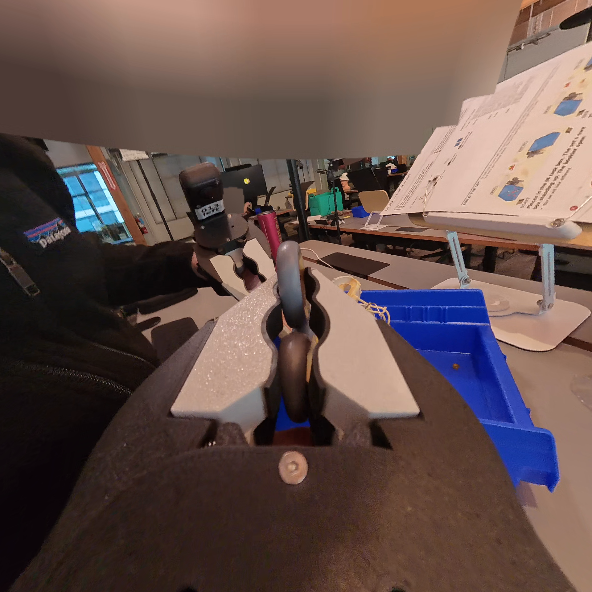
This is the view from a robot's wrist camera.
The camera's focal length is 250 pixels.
<question>which one is more distant the spot at pixel (232, 395) or the spot at pixel (524, 160)
Answer in a sentence.</question>
<answer>The spot at pixel (524, 160) is more distant.</answer>
<question>How far is the spot at pixel (495, 569) from where the picture was taken in centimetres? Roughly is fine. Tell me briefly.</question>
<answer>Close to 4 cm.</answer>
<question>Which of these two is further from the camera: the spot at pixel (575, 2), the spot at pixel (430, 217)? Tell me briefly.</question>
<answer>Probably the spot at pixel (575, 2).</answer>
